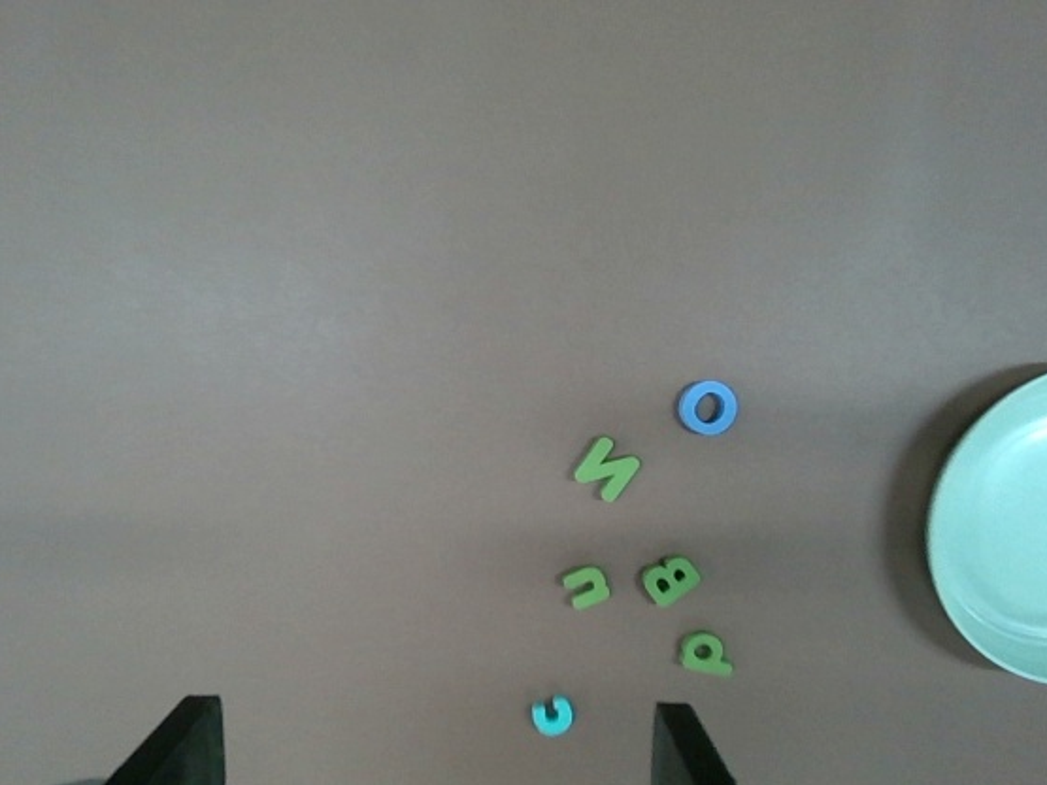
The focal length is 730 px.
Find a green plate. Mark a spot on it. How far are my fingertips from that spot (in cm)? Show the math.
Where the fingertips would meet: pixel (439, 737), depth ≈ 16.4 cm
Green plate: pixel (1004, 517), depth ≈ 45.3 cm
Ahead = object depth − fingertip depth = 45.3 − 16.4 = 28.9 cm
Right of the fingertips ≈ 33.5 cm
Down from the fingertips ≈ -2.7 cm
Distance = √(ahead² + right² + down²) = √(28.9² + 33.5² + (-2.7)²) = 44.3 cm
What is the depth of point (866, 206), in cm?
43.3
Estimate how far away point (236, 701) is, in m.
0.469
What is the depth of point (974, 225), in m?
0.435
